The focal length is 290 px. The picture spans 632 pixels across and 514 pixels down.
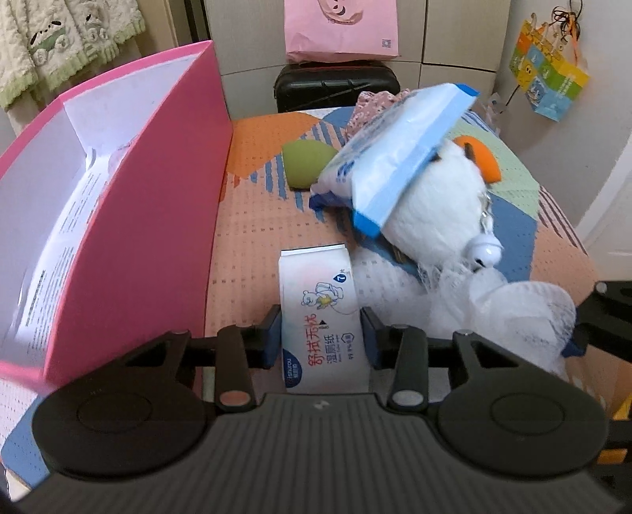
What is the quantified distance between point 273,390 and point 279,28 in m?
0.95

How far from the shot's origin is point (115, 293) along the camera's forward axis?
0.265 ft

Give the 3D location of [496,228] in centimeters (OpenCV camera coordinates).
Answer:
(14.1, -1.2, 20.4)

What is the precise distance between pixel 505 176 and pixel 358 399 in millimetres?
274

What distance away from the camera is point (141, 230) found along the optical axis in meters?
0.10

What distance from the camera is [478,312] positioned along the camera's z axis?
108mm

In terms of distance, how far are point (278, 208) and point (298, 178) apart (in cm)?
2.8

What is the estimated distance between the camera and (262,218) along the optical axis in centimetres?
21.9

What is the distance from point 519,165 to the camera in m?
0.26

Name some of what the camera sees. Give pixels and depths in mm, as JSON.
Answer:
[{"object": "black case", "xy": [336, 89], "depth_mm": 710}, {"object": "blue wipes bag", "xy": [399, 166], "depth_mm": 112}, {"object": "green sponge", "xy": [308, 162], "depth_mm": 213}, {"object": "pink box", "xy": [134, 205], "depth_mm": 99}]

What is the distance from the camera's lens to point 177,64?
220mm

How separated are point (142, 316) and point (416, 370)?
0.319ft

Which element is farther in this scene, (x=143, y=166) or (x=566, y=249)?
(x=566, y=249)

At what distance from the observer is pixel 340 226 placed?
0.693 ft

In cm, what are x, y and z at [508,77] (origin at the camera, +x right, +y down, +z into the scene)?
(71.8, -63.0, 81.2)

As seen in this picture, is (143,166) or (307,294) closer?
(143,166)

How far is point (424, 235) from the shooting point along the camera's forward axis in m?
0.15

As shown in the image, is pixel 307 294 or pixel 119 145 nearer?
pixel 307 294
